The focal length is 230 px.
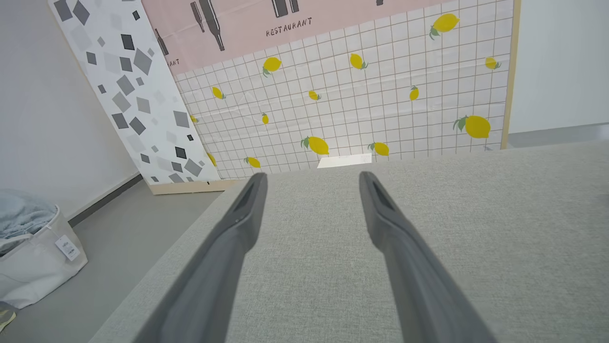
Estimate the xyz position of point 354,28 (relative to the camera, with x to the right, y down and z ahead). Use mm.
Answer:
(170, -439, 757)

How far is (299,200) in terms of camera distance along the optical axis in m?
0.384

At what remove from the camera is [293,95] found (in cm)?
91.4

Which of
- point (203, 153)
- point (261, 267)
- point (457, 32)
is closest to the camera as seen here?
point (261, 267)

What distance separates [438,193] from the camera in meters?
0.310

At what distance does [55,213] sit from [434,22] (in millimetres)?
1711

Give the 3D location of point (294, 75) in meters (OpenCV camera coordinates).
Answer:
(-0.032, -0.329, 0.875)

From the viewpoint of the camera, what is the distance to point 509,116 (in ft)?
2.486

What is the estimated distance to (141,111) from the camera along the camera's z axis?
1143 millimetres

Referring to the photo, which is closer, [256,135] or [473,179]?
[473,179]

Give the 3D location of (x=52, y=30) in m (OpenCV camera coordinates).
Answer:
(-1.472, -0.771, 1.268)

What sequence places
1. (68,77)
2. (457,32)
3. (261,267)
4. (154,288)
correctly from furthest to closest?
(68,77)
(457,32)
(154,288)
(261,267)

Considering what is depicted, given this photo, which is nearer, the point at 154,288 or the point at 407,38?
the point at 154,288

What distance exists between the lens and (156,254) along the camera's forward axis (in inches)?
37.52

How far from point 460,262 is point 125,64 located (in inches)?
53.98

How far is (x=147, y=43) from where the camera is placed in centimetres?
95.2

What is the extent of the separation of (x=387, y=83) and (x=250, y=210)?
0.848 m

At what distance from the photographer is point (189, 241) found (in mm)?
385

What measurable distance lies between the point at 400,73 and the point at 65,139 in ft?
6.143

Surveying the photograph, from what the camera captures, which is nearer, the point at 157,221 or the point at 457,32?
the point at 457,32

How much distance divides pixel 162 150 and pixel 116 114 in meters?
0.294

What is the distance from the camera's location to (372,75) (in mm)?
810

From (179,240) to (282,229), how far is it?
206mm
